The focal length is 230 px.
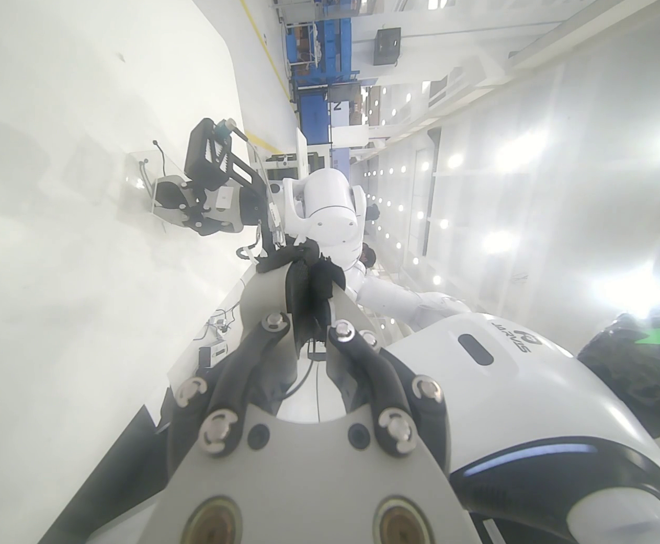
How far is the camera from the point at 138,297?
0.959ft

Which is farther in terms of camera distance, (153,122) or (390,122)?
(390,122)

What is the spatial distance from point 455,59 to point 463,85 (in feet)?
1.54

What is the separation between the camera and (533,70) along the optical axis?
387.2cm

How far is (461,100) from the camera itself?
185.18 inches

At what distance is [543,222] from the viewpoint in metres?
3.92

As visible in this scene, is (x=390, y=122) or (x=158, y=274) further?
(x=390, y=122)

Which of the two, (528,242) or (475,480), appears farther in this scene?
(528,242)

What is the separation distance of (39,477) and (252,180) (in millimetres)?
342

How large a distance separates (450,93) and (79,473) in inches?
251.83

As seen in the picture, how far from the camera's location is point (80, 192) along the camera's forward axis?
22.5 cm

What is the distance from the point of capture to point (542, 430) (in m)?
0.30

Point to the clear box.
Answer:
[137,163]

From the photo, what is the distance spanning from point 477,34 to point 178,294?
20.405ft

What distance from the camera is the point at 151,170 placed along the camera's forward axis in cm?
32.6

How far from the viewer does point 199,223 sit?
31.0 centimetres

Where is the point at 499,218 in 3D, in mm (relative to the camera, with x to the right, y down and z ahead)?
(3085, -985, 4517)

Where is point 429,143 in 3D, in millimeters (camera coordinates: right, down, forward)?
(2377, -3106, 5811)
